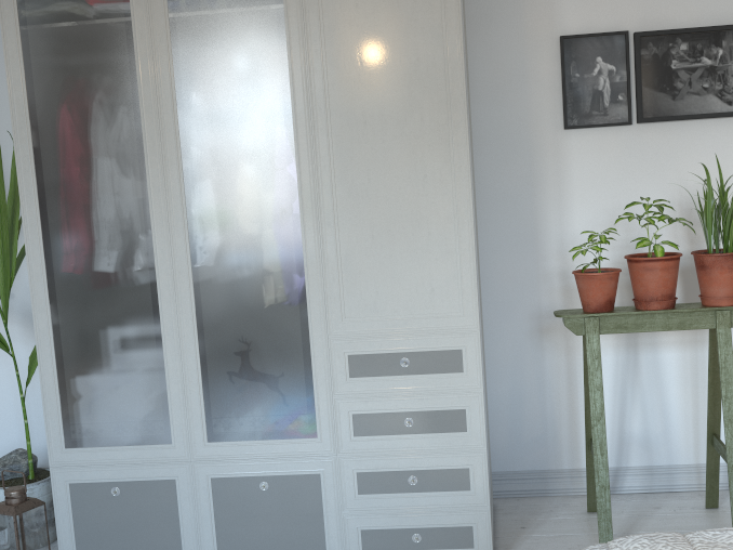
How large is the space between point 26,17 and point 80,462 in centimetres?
400

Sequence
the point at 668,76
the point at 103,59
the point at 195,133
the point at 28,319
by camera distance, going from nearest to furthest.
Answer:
the point at 668,76, the point at 28,319, the point at 195,133, the point at 103,59

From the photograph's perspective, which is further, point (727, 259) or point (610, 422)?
point (610, 422)

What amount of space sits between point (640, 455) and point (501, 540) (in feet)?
2.48

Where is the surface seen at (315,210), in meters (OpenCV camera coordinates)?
(-0.16, -0.20, 2.98)

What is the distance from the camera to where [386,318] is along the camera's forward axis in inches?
118

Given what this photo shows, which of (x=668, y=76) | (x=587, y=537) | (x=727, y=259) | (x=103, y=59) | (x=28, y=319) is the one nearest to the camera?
(x=727, y=259)

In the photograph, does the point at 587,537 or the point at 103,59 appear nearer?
the point at 587,537

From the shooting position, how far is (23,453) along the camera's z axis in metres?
3.65

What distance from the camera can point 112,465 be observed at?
3156 mm

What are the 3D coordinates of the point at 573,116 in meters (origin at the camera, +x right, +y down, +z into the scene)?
(0.78, -0.59, 3.56)

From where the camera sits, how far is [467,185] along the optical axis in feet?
9.57

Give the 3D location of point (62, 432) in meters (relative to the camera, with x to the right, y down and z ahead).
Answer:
(-0.99, 0.51, 3.17)

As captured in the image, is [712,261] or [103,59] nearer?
[712,261]

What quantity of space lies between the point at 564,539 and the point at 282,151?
296cm

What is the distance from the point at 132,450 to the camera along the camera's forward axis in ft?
10.3

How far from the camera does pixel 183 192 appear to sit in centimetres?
304

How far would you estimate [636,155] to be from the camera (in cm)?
356

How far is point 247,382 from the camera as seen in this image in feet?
17.7

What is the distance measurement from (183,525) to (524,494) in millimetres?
1332

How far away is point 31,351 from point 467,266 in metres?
1.98

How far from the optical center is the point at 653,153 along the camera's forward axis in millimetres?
3549

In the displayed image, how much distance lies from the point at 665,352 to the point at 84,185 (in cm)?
373
